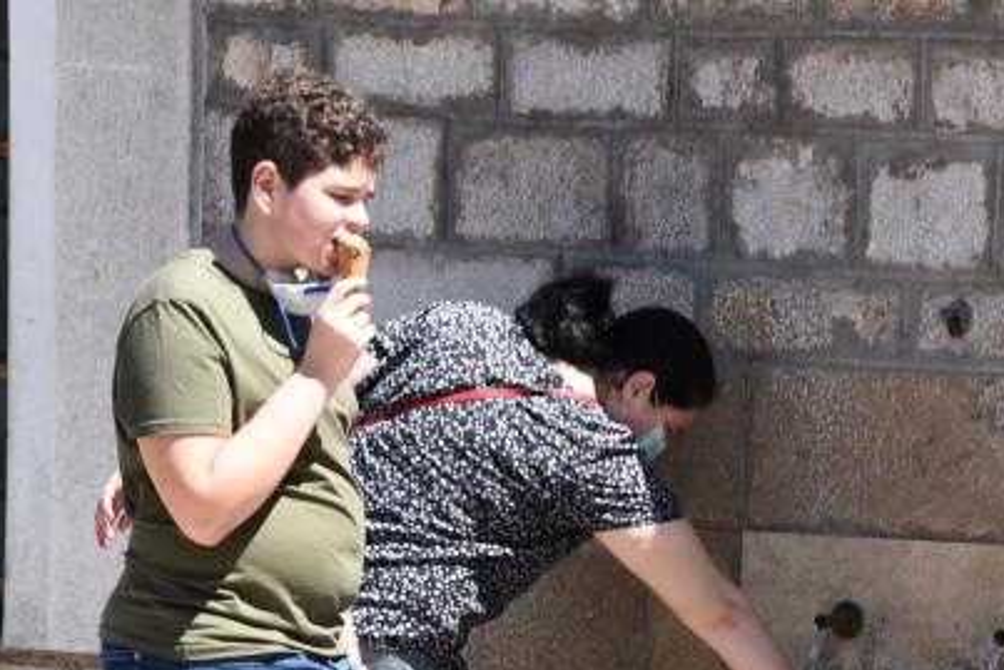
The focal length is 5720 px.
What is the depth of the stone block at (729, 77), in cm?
983.9
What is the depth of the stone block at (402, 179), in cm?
1018.5
